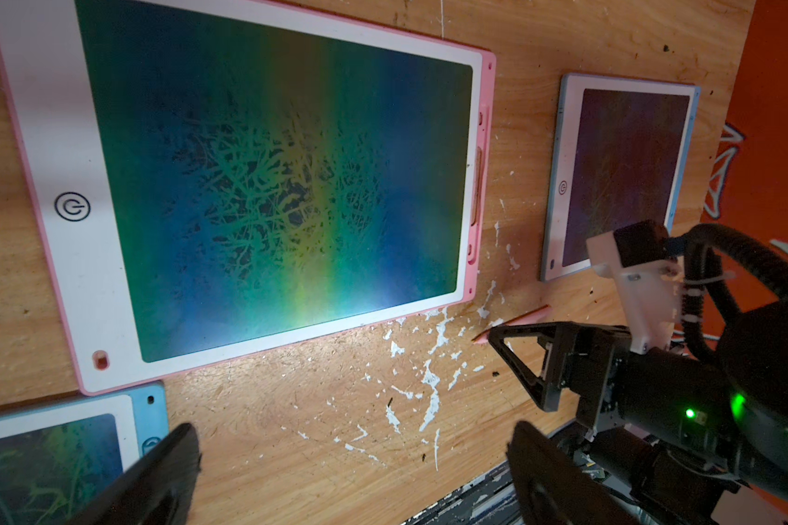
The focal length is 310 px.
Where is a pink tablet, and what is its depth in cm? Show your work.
Pixel: (254, 145)
Edges: (33, 194), (493, 82)
Span in the image = sqrt((493 - 33)**2 + (194 - 82)**2) = 473 px
True span ~ 29.2 cm
Depth = focal length * true span / span in the image = 310 * 29.2 / 473 = 19.1 cm
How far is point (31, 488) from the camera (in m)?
0.162
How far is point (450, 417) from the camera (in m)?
0.315
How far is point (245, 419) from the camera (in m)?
0.213
